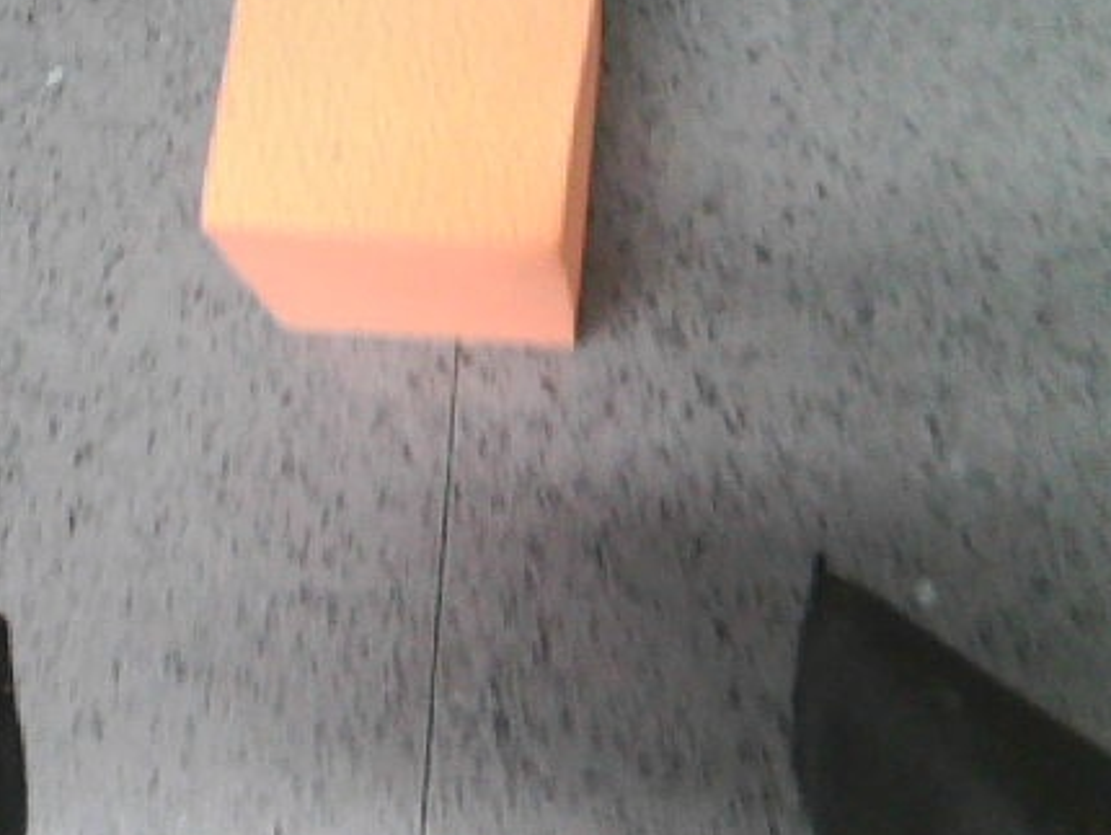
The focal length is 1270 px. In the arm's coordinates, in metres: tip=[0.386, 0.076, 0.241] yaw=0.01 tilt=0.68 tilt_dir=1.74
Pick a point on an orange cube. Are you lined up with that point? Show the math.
Orange cube: at (396, 190)
Going straight down, the gripper lands at: (507, 719)
Gap right in the picture ≈ -0.009 m
Gap up in the picture ≈ 0.080 m
Picture right, in the arm's axes = (cos(yaw), sin(yaw)) = (cos(0.01), sin(0.01)) = (1.000, 0.010)
Picture up, in the arm's axes = (-sin(yaw), cos(yaw)) = (-0.010, 1.000)
Move = gap right × picture right + gap up × picture up = -0.009 × (1.000, 0.010) + 0.080 × (-0.010, 1.000) = (-0.010, 0.080) m
Target = tip + move = (0.386, 0.076) + (-0.010, 0.080) = (0.376, 0.156) m
Distance to move = √((-0.010)² + 0.080²) = 0.081 m
Lined up (within 0.02 m)? 0.081 ≥ 0.02, so no
